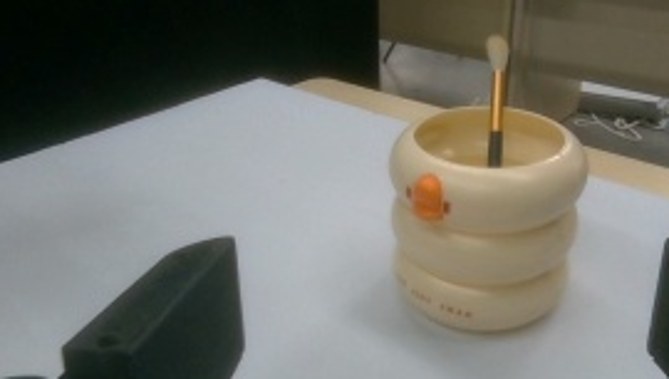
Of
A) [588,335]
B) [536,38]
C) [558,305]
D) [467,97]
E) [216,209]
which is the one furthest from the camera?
[467,97]

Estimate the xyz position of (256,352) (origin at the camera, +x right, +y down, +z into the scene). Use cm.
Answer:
(-4.2, 8.9, 29.5)

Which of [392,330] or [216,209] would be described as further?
[216,209]

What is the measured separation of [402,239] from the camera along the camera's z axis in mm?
287

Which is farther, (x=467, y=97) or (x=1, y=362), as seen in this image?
(x=467, y=97)

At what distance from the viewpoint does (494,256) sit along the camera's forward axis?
0.837 feet

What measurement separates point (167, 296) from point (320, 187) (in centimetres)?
37.6

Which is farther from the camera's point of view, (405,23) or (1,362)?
(405,23)

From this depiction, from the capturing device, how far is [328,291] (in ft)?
1.10

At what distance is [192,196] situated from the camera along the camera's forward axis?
0.45 metres

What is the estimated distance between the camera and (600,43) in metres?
1.55

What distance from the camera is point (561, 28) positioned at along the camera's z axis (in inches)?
63.62

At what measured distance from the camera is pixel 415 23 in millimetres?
1958

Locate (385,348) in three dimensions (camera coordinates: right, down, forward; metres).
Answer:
(0.028, 0.087, 0.288)

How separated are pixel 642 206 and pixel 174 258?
0.39 metres

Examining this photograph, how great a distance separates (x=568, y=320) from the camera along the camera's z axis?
28.9cm

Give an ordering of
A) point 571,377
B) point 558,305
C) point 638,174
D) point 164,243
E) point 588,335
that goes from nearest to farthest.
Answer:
1. point 571,377
2. point 588,335
3. point 558,305
4. point 164,243
5. point 638,174

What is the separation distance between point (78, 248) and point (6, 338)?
87mm

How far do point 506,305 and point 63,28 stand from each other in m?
0.81

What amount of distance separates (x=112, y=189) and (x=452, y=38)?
1.61 m

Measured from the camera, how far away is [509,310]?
0.27 m

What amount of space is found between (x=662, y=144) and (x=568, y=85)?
1.395ft

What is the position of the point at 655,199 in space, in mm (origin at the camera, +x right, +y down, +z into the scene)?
(247, 7, 390)
